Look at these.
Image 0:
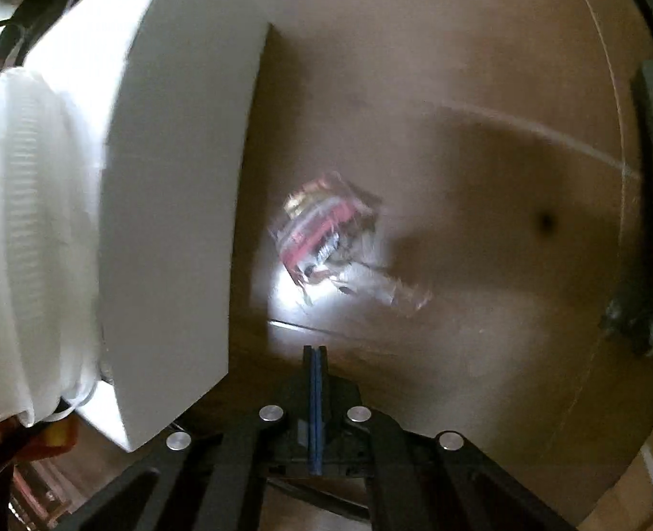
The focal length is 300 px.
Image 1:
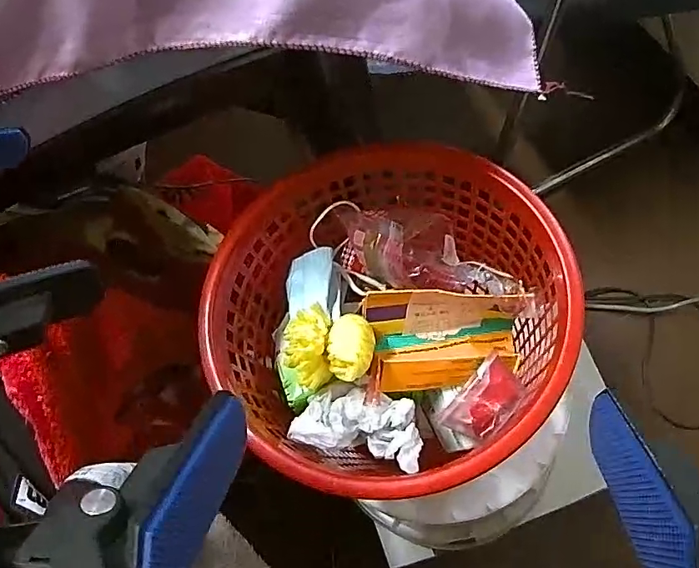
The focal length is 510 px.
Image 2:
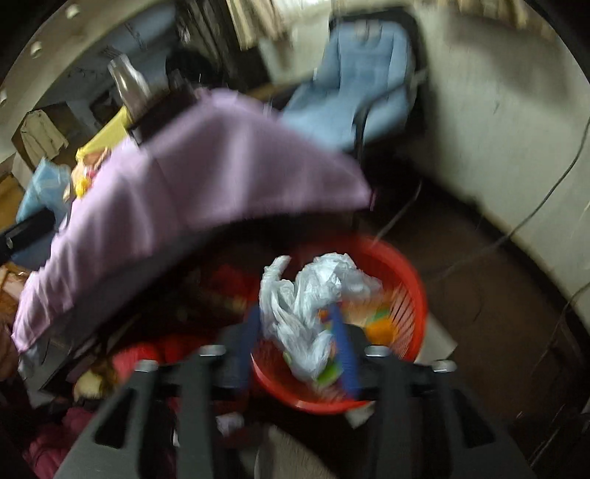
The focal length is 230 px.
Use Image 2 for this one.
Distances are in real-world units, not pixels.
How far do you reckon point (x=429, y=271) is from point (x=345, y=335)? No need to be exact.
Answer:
82 centimetres
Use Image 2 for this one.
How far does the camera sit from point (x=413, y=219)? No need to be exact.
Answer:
91 centimetres
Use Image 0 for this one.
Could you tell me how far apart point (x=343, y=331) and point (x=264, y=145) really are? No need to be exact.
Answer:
11 centimetres
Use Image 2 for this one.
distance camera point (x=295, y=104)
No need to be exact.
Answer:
83 centimetres
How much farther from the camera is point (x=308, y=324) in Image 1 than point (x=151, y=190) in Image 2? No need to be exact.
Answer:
12 centimetres
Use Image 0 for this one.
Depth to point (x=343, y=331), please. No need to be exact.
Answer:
16 centimetres
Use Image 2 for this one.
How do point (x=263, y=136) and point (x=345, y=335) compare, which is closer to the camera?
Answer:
point (x=345, y=335)
